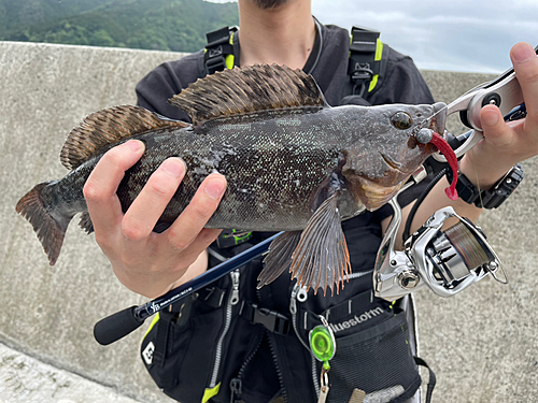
**how long the fish located at column 255, row 161 is?**
35.1 cm

**Give me the width of the spinning reel located at column 434, row 257, please.**
11.2 cm

**how wide would u say the reel spool located at column 457, row 255 is**
5.0 cm

**Next: the reel spool located at column 457, row 255 or the black buckle located at column 270, row 319, which is closer to the camera?**
the reel spool

**From where this photo was taken, how far away is the fishing rod located at column 171, row 297?**
50.4 cm

